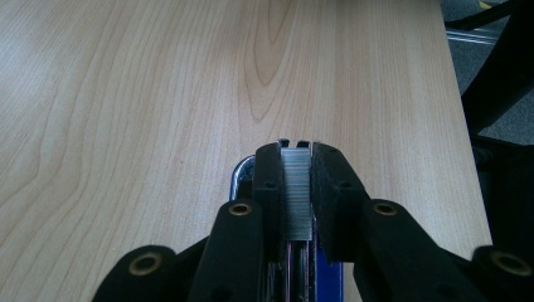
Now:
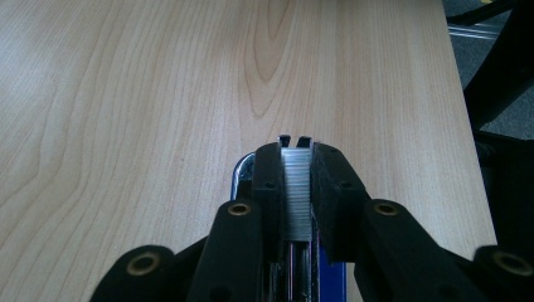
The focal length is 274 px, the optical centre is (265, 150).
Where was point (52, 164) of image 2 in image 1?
[52, 165]
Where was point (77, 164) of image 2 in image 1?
[77, 165]
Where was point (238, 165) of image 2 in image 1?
[237, 168]
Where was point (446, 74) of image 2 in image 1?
[444, 80]
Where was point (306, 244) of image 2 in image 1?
[304, 246]
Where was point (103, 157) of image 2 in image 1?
[103, 159]
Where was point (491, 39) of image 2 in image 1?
[490, 44]
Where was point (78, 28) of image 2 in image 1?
[80, 30]
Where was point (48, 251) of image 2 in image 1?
[47, 252]
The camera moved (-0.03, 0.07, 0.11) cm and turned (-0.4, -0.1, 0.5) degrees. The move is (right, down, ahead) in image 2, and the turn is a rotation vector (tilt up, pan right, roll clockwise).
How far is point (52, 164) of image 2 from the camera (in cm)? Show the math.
Same point in image 1: (52, 165)
Lens distortion: small
Without the rotation = (52, 165) rotated by (0.4, 0.1, -0.5) degrees = (53, 165)
Shift in x = 53 - 52 = 1 px, too small to triangulate
Depth by eye ≈ 15.0 cm
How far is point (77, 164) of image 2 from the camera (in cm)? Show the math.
Same point in image 1: (77, 165)
Lens distortion: small
Without the rotation = (77, 165) rotated by (0.4, 0.1, -0.5) degrees = (78, 165)
Shift in x = 78 - 77 = 1 px, too small to triangulate
Depth by eye ≈ 15.1 cm
